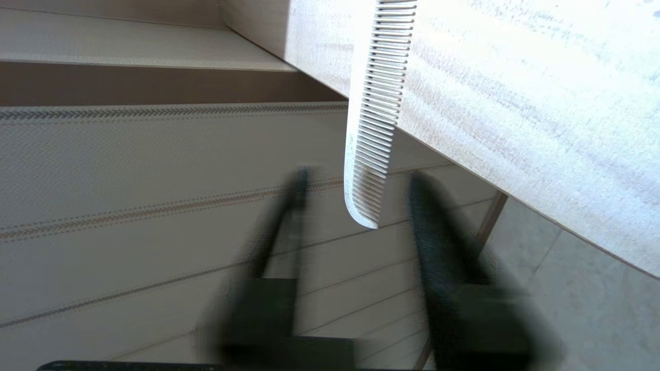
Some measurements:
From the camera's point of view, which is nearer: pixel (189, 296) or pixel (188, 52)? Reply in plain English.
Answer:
The nearer one is pixel (188, 52).
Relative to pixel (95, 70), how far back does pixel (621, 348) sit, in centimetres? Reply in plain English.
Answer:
Pixel (621, 348) is farther by 58.8 centimeters.
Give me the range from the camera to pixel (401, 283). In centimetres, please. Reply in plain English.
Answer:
Around 88.5 centimeters.
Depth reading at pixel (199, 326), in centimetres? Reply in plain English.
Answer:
It's roughly 53.3 centimeters from the lens.
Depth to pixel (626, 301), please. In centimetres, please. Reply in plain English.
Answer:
Estimated at 78.4 centimeters.
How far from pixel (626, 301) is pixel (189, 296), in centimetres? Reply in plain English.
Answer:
Somewhere around 96.4 centimeters.
